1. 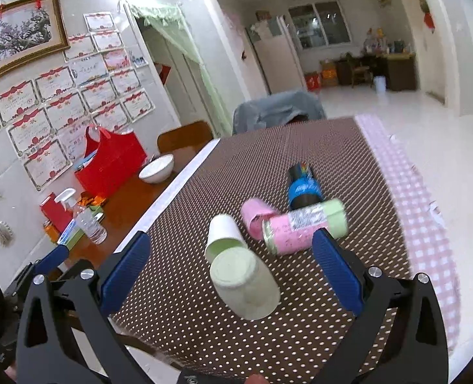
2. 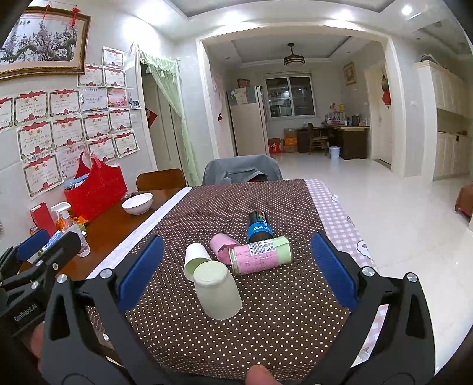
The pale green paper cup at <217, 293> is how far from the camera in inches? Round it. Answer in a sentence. The estimated depth of the pale green paper cup at <217, 293> from the camera is 10 in.
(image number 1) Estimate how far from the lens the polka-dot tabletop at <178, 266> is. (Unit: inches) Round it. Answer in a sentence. From the lens, the polka-dot tabletop at <178, 266> is about 15 in away.
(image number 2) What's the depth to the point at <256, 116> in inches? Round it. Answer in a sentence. The z-distance from the camera to the point at <256, 116> is 150 in.
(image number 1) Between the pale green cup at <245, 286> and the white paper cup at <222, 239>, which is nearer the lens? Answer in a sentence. Between the white paper cup at <222, 239> and the pale green cup at <245, 286>, the one that comes first in depth is the pale green cup.
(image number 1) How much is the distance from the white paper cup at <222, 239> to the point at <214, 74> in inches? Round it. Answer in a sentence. The Euclidean distance from the white paper cup at <222, 239> to the point at <214, 74> measures 94 in.
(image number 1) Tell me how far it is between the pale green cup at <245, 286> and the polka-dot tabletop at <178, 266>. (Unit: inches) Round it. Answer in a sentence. A string stretched from the pale green cup at <245, 286> to the polka-dot tabletop at <178, 266> would measure 9 in.
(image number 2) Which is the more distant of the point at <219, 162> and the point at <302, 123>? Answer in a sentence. Between the point at <302, 123> and the point at <219, 162>, the one that lies farther from the camera is the point at <302, 123>.
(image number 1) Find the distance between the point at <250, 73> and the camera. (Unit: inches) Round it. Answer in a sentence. The point at <250, 73> appears at a camera distance of 101 in.
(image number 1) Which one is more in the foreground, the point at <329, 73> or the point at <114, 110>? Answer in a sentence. Of the point at <329, 73> and the point at <114, 110>, the lower depth value goes to the point at <114, 110>.
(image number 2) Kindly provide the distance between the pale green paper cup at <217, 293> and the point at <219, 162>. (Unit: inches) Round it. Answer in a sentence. The direct distance between the pale green paper cup at <217, 293> and the point at <219, 162> works out to 40 in.
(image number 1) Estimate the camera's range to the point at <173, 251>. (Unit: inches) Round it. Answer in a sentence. Seen from the camera, the point at <173, 251> lies at a depth of 17 in.
